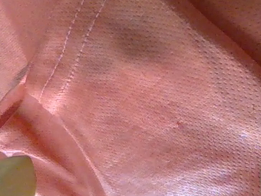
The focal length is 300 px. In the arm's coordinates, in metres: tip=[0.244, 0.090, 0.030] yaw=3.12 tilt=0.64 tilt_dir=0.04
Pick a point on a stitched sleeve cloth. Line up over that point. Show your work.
Stitched sleeve cloth: pixel (152, 94)
Where the gripper would land: (174, 142)
Offset right in the image ≈ -0.008 m
Offset up in the image ≈ 0.017 m
Image right, in the arm's axes = (cos(yaw), sin(yaw)) = (cos(3.12), sin(3.12)) = (-1.000, 0.022)
Image up, in the arm's axes = (-sin(yaw), cos(yaw)) = (-0.022, -1.000)
Move = offset right × image right + offset up × image up = -0.008 × (-1.000, 0.022) + 0.017 × (-0.022, -1.000) = (0.008, -0.017) m
Target = tip + move = (0.244, 0.090) + (0.008, -0.017) = (0.252, 0.073) m
Distance to move = √(0.008² + (-0.017)²) = 0.019 m
Lined up to begin with (within 0.02 m)? 0.019 < 0.02, so yes
